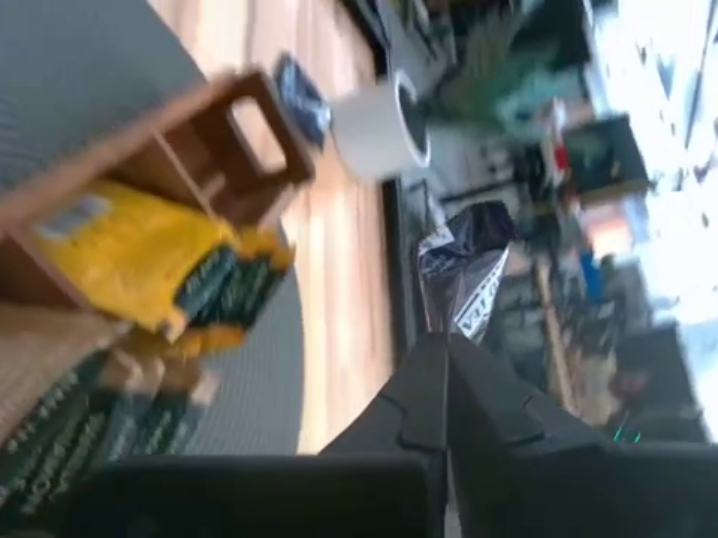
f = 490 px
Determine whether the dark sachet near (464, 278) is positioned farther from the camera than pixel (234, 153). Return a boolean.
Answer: false
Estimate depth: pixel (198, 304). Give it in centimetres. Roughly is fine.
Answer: around 18 cm
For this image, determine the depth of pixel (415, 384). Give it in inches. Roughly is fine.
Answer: around 3 in
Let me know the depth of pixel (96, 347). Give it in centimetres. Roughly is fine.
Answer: around 14 cm
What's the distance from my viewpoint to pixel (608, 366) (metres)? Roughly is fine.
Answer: around 2.75 m
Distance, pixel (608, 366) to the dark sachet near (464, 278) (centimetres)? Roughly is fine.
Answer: around 305 cm
